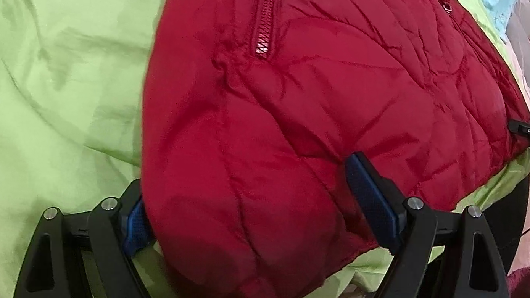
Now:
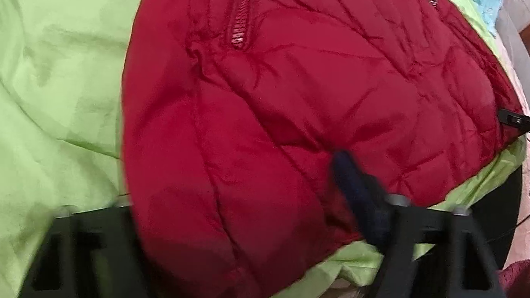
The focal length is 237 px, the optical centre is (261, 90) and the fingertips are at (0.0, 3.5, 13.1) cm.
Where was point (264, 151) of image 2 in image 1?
[287, 165]
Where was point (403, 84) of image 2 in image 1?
[420, 95]
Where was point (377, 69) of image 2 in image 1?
[397, 80]
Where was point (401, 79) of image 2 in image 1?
[419, 89]
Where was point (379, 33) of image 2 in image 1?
[397, 43]
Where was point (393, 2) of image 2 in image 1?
[410, 11]
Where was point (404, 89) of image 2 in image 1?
[421, 100]
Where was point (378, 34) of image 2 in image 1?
[396, 43]
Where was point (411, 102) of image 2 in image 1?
[427, 112]
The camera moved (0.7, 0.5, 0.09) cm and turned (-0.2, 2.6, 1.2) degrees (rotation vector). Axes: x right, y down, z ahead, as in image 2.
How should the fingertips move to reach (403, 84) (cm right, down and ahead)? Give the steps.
Match in image 1: (420, 95)
Lens distortion: too large to triangulate
Depth ≈ 15.0 cm
Right of the camera ≈ 10.4 cm
Down from the camera ≈ -0.4 cm
Offset = (right, down, depth) − fingertips = (10.4, -0.4, 15.0) − (0.0, 3.5, 13.1) = (10.4, -3.9, 1.9) cm
Between the fingers? no
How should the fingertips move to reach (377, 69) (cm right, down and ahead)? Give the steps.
Match in image 1: (397, 80)
Lens distortion: too large to triangulate
Depth ≈ 14.5 cm
Right of the camera ≈ 7.8 cm
Down from the camera ≈ -1.5 cm
Offset = (right, down, depth) − fingertips = (7.8, -1.5, 14.5) − (0.0, 3.5, 13.1) = (7.8, -5.0, 1.4) cm
Between the fingers? no
